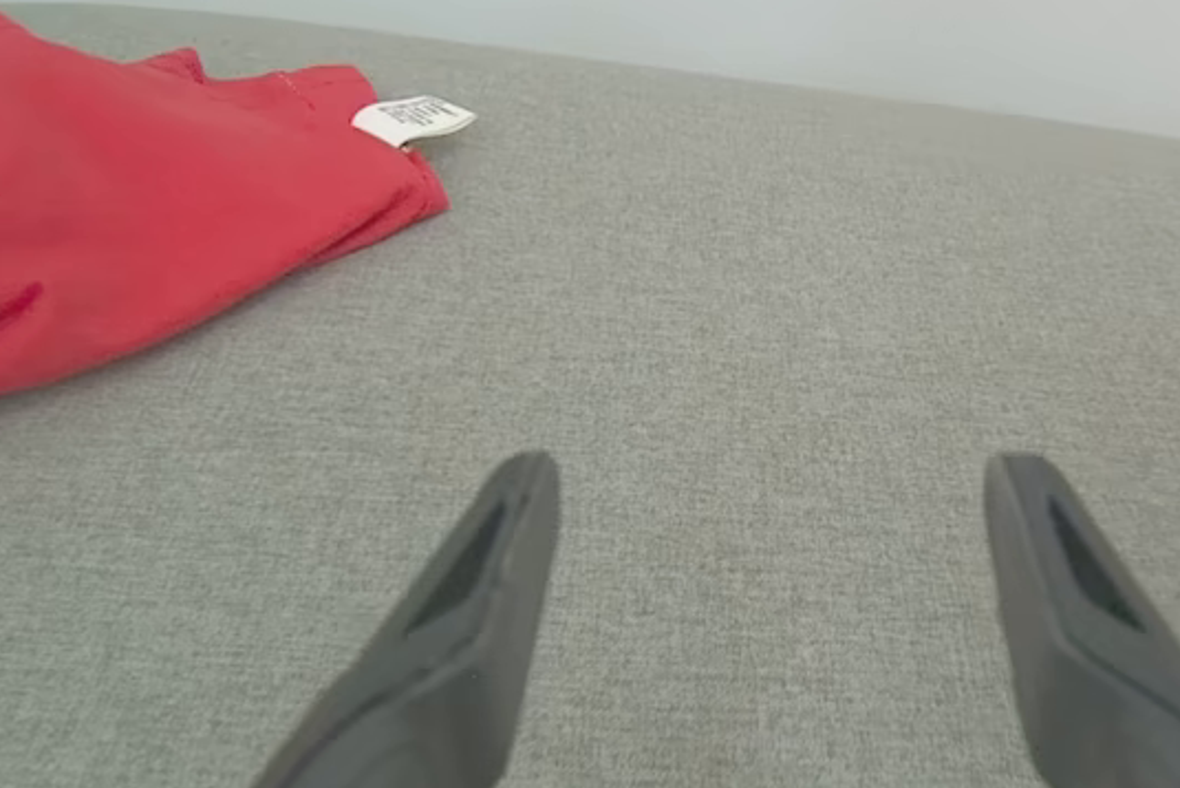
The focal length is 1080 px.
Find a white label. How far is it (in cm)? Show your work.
Location: (413, 120)
Edge pixels: (361, 129), (468, 111)
Size in the image = sqrt((468 - 361)^2 + (129 - 111)^2) = 109 px
Physical size: about 3.2 cm
Distance = focal length * physical size / size in the image = 1080 * 3.2 / 109 = 31.7 cm
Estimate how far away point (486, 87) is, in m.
0.390
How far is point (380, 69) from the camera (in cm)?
39.2
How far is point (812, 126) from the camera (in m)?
0.406
